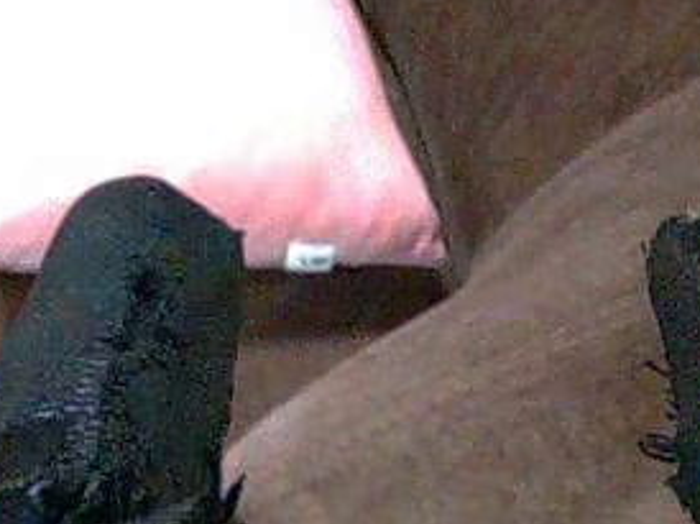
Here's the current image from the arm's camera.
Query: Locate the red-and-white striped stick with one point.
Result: This photo doesn't show any red-and-white striped stick.
